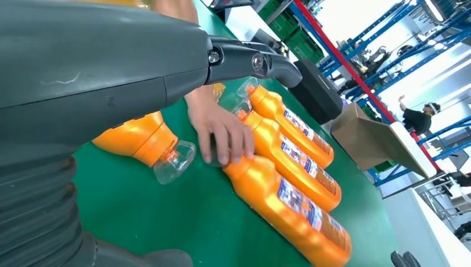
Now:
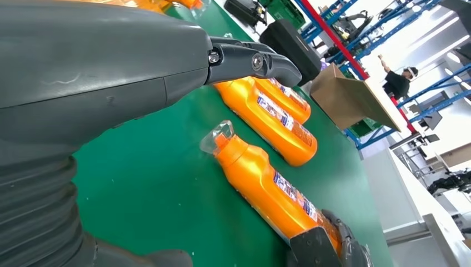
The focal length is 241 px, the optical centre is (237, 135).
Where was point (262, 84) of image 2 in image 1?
[286, 128]
